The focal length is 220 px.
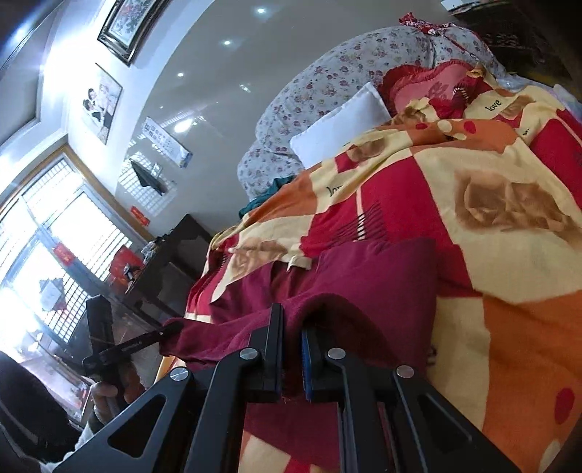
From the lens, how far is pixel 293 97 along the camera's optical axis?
74.2 cm

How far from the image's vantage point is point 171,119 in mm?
1210

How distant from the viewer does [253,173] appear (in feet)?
3.31

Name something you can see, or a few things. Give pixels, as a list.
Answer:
- dark table [171,262]

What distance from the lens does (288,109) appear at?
0.78 m

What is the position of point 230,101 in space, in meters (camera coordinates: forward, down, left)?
(1.058, -0.864, 0.328)

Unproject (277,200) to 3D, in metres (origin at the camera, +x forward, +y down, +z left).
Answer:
(0.584, -0.133, 0.025)

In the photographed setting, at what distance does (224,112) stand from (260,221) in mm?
963

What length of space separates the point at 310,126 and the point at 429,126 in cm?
51.2

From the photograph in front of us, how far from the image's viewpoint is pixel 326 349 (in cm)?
7.9

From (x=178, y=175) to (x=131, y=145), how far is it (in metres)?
0.59

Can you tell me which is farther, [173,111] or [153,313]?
[153,313]

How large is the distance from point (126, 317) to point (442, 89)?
2.92 meters

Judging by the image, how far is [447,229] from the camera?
0.22 meters

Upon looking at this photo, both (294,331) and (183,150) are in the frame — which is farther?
(183,150)

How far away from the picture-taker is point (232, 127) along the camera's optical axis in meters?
1.18

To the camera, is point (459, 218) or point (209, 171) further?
point (209, 171)

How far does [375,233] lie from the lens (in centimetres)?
29.2
